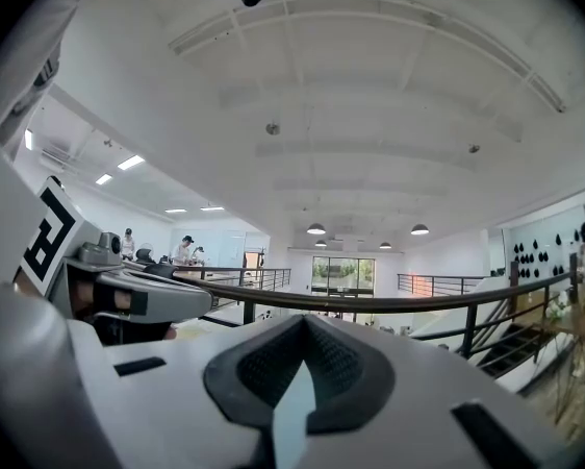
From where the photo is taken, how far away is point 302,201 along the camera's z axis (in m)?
5.413

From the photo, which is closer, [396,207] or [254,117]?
[254,117]

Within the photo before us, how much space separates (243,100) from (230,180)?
1466 mm

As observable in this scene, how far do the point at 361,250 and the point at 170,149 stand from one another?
7112 millimetres

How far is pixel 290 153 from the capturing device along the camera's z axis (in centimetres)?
343.0

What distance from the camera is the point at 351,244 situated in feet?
21.648

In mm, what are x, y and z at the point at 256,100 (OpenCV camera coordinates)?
(-614, -2161, 2095)

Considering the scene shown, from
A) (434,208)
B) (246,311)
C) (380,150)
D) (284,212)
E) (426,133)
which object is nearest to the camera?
(246,311)

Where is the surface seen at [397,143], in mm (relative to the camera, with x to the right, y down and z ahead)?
(2095, -1890, 2558)

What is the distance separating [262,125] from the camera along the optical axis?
2.657 metres

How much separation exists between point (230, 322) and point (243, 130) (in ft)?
10.835

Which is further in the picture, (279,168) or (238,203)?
(279,168)

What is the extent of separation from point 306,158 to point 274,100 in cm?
163.0

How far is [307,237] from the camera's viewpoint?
7.285 m

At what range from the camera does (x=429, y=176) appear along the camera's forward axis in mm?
3109

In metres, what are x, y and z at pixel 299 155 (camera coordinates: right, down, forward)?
(0.139, -1.843, 3.469)

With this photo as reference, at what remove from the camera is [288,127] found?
2688 millimetres

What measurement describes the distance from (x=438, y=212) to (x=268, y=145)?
17.350ft

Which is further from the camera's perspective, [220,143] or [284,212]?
[284,212]

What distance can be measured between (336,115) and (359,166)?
155.6 cm

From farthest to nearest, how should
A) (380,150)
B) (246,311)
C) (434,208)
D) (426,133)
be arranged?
(434,208) > (380,150) > (426,133) > (246,311)

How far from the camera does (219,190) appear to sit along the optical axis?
270.1cm

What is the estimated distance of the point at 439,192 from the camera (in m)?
3.499
